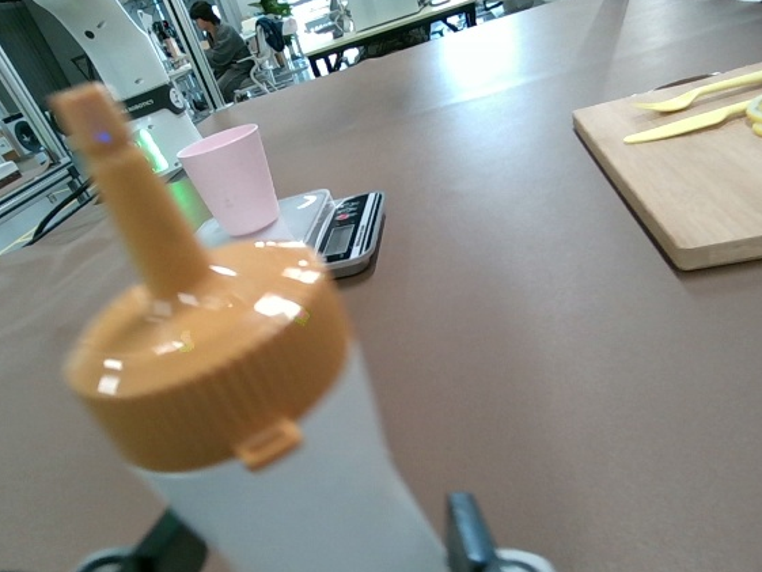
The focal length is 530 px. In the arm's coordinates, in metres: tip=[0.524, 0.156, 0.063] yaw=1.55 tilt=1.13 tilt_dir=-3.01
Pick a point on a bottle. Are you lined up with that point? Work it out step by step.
Bottle: at (279, 457)
Going straight down, the gripper lands at: (328, 512)
Error right in the image ≈ 0.007 m (measured in the arm's xy plane; from this camera angle, the point appears left of the landing spot)
Error up in the image ≈ -0.024 m (measured in the arm's xy plane; from this camera angle, the point appears above the landing spot)
Image right, in the arm's axes = (cos(yaw), sin(yaw)) = (cos(1.55), sin(1.55)) = (0.021, 1.000)
Image up, in the arm's axes = (-sin(yaw), cos(yaw)) = (-1.000, 0.021)
Move = error right · image right + error up · image up = 0.007 · (0.021, 1.000) + (-0.024) · (-1.000, 0.021) = (0.024, 0.006) m
Goal = tip + move = (0.524, 0.156) + (0.024, 0.006) = (0.548, 0.162) m
Distance to move = √(0.024² + 0.006²) = 0.025 m
Lined up (within 0.02 m)? 0.025 ≥ 0.02, so no
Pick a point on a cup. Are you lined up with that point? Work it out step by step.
Cup: at (231, 177)
Going straight down, the gripper lands at: (328, 512)
Error right in the image ≈ -0.094 m
Error up in the image ≈ 0.339 m
Image right, in the arm's axes = (cos(yaw), sin(yaw)) = (cos(1.55), sin(1.55)) = (0.021, 1.000)
Image up, in the arm's axes = (-sin(yaw), cos(yaw)) = (-1.000, 0.021)
Move = error right · image right + error up · image up = -0.094 · (0.021, 1.000) + 0.339 · (-1.000, 0.021) = (-0.341, -0.087) m
Goal = tip + move = (0.524, 0.156) + (-0.341, -0.087) = (0.183, 0.069) m
Distance to move = √((-0.341)² + (-0.087)²) = 0.352 m
Lined up (within 0.02 m)? 0.352 ≥ 0.02, so no
